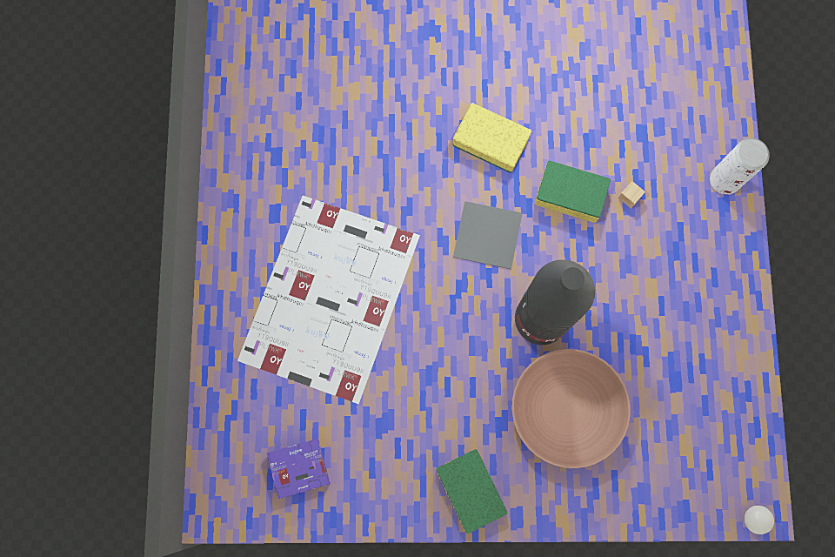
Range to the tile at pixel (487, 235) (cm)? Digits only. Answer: 151
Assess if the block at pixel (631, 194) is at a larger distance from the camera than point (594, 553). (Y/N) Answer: N.
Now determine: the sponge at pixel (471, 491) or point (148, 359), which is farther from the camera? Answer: point (148, 359)
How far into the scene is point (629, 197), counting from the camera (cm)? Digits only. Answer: 149
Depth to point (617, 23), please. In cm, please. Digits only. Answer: 159
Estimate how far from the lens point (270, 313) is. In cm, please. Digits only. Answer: 148
